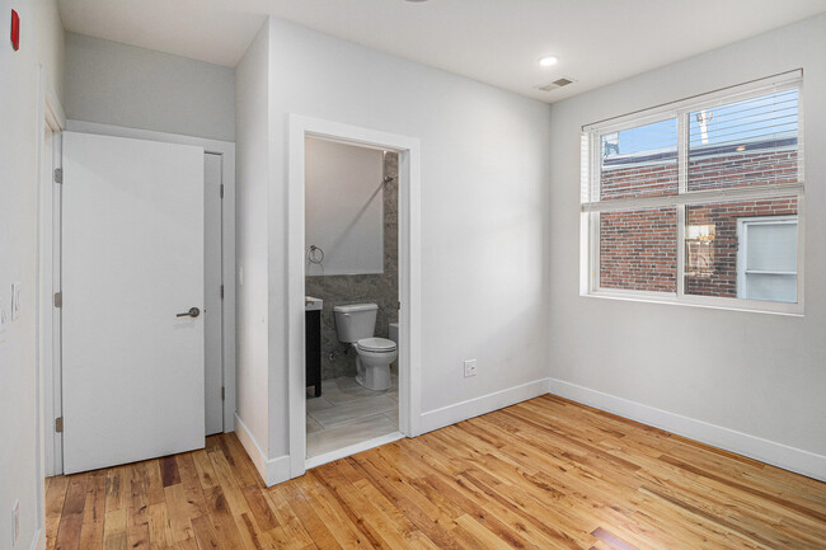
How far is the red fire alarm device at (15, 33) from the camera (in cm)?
143.0
